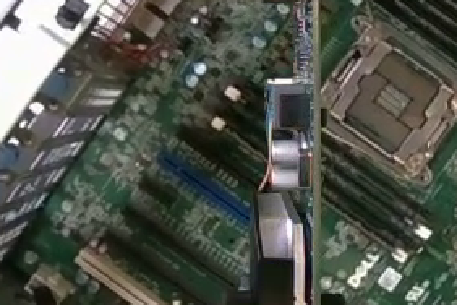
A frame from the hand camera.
The width across the CPU socket works out to 8.1 centimetres.
From where the picture was taken, the CPU socket is about 41.0 centimetres away.
